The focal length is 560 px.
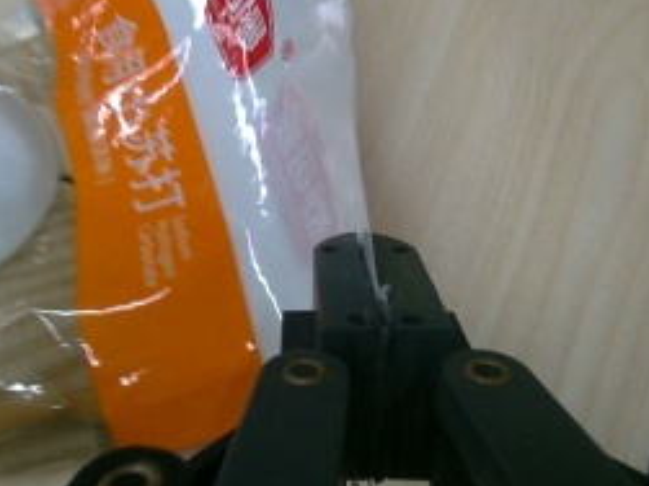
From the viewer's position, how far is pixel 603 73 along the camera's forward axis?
0.466 ft

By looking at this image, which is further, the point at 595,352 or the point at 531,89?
the point at 531,89

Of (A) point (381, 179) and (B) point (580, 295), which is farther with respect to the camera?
(A) point (381, 179)

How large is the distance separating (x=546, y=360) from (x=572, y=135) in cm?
5.6

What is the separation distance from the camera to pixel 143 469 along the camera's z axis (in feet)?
0.192

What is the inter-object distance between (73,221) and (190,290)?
4.0cm

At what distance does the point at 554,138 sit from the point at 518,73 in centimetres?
2.1

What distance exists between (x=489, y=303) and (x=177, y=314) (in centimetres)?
6.9

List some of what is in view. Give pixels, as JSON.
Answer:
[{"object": "orange band", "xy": [156, 293]}]

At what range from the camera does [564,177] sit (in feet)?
0.442

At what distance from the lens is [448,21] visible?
15.9cm

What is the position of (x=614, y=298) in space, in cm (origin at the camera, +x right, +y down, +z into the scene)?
(6.3, 1.2, 12.2)

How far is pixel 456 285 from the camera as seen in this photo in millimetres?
131

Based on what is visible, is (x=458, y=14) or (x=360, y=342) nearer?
(x=360, y=342)

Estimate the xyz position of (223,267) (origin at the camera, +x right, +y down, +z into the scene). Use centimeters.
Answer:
(-2.2, 0.5, 12.0)

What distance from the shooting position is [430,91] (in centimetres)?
15.2

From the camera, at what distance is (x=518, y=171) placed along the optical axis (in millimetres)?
138

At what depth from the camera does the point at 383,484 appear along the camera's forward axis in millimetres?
101
